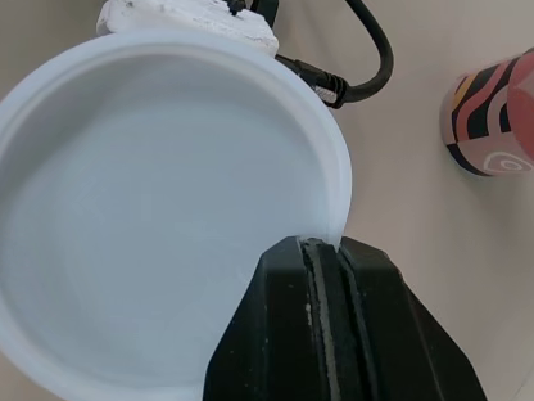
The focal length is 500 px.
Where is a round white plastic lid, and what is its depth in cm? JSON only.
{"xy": [134, 176], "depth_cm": 10.1}
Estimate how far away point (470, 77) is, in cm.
27.9
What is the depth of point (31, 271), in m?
0.092
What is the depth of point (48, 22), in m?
0.218
